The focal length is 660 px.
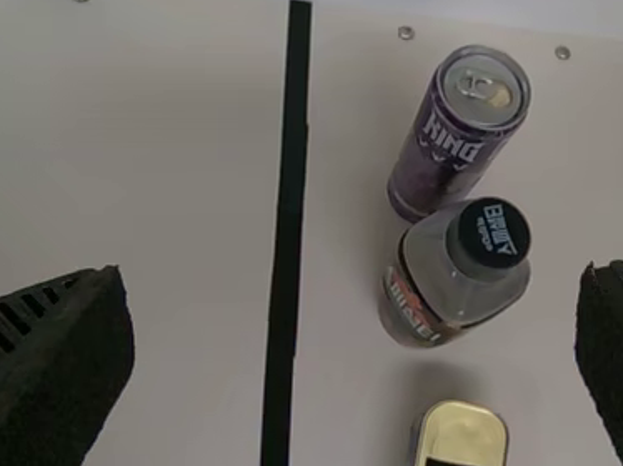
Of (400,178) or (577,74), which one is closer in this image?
(400,178)

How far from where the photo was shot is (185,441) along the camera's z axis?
0.428m

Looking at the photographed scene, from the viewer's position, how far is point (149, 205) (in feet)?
1.577

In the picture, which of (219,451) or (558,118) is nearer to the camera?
(219,451)

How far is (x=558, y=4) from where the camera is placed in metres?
0.526

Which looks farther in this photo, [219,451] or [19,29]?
[19,29]

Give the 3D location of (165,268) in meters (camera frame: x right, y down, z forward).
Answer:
(-0.098, 0.025, 0.466)

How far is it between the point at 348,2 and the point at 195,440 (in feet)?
1.183

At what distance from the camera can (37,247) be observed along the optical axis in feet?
1.528

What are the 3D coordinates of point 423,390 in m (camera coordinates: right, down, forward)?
(0.078, 0.110, 0.448)

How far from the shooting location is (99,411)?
107 mm

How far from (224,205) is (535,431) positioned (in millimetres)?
274

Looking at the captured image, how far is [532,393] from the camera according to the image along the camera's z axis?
0.452 metres

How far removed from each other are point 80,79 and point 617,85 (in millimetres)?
440

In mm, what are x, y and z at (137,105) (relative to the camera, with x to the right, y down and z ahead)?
(-127, -94, 506)

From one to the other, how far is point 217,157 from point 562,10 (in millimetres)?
311

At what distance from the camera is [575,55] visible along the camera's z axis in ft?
1.818

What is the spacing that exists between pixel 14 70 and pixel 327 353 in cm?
30.8

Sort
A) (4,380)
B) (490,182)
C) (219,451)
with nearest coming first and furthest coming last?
(4,380)
(219,451)
(490,182)

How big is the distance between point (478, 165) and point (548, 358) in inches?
6.54

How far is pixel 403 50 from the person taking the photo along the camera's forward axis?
1.776 ft

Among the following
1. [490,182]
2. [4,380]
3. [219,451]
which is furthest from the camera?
[490,182]

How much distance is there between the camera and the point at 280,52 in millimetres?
531
